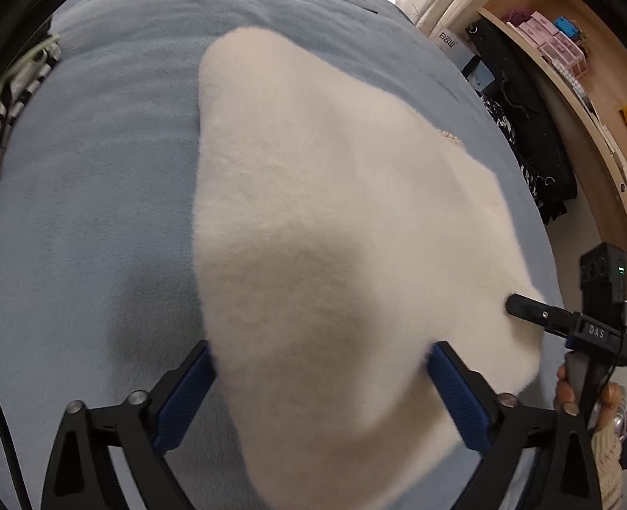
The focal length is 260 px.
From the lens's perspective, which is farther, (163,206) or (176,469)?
(163,206)

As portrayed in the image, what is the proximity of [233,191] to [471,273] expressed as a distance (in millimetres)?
168

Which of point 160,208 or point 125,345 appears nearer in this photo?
point 125,345

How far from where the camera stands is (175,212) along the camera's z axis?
154mm

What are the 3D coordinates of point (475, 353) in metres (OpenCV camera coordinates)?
(0.115, 0.068, 0.150)

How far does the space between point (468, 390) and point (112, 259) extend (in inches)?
7.83

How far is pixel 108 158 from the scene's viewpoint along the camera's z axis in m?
0.143

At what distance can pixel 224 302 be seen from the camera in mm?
109

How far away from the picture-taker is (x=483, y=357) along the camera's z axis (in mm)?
154

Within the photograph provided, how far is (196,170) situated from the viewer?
0.168 metres

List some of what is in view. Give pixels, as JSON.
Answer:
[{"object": "folded cream fleece garment", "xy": [335, 221]}, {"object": "blue bed cover", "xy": [89, 204]}, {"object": "wooden shelf", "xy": [597, 81]}]

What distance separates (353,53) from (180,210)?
1.152 feet

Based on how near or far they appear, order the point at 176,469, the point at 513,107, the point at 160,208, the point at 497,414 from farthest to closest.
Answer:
1. the point at 513,107
2. the point at 160,208
3. the point at 176,469
4. the point at 497,414

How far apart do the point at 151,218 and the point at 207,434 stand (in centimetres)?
13.7

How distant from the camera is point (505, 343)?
0.168m

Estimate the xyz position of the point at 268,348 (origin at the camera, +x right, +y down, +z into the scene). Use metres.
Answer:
(-0.019, 0.039, 0.104)

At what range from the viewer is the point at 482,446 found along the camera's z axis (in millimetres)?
55

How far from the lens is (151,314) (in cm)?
12.9
